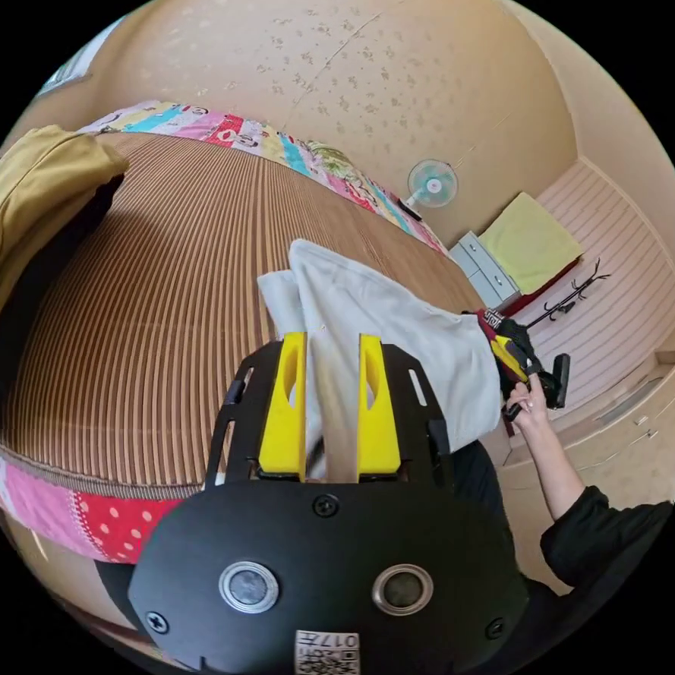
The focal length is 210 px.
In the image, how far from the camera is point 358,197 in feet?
2.938

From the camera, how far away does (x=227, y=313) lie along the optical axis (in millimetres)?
218

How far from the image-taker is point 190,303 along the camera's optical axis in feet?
0.645

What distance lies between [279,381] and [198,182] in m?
0.466

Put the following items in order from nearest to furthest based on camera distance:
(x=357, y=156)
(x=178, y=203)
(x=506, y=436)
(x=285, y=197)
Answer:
(x=178, y=203) < (x=285, y=197) < (x=357, y=156) < (x=506, y=436)

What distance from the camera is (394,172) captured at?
1320 mm

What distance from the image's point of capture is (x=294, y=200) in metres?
0.472

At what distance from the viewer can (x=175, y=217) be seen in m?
0.238

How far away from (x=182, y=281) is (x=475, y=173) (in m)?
2.299

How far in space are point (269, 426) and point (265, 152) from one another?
0.904 m

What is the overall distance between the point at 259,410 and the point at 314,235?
0.423 metres

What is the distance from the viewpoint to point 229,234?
0.282 meters

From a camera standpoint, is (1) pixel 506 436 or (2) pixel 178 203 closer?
(2) pixel 178 203

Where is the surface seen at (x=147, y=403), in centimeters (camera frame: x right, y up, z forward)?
(-15.6, -5.4, 12.9)

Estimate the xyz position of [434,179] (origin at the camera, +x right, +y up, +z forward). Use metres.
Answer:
(0.673, 1.090, 1.152)

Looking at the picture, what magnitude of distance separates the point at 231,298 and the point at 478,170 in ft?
7.483

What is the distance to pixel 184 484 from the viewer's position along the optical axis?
0.115 m

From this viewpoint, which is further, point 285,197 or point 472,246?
point 472,246

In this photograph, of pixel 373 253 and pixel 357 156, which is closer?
pixel 373 253

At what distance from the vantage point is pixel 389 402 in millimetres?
82

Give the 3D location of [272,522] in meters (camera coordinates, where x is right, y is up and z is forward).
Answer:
(-0.016, -0.046, 0.040)

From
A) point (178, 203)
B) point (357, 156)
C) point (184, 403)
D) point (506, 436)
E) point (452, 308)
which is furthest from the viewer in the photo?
point (506, 436)

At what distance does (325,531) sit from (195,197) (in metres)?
0.457
